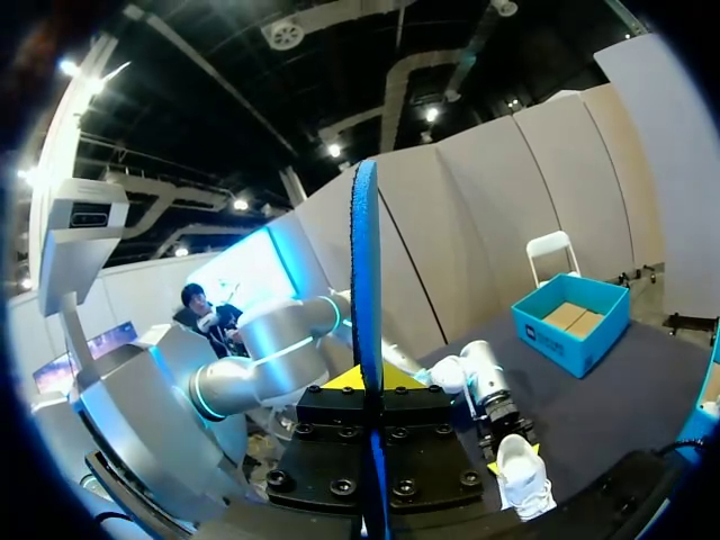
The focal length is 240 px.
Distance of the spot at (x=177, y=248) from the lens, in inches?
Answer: Looking through the camera, the spot at (x=177, y=248) is about 161.0 inches away.
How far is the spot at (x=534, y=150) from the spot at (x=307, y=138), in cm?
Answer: From the spot at (x=534, y=150) to the spot at (x=307, y=138) it is 444.2 centimeters.
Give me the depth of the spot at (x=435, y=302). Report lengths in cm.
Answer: In this image, the depth of the spot at (x=435, y=302) is roughly 179.1 centimeters.
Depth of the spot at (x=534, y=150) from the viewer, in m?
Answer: The depth of the spot at (x=534, y=150) is 1.513 meters.
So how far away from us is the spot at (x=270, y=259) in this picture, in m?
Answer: Looking through the camera, the spot at (x=270, y=259) is about 1.871 meters away.
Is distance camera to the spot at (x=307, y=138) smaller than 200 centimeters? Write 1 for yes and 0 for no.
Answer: 0
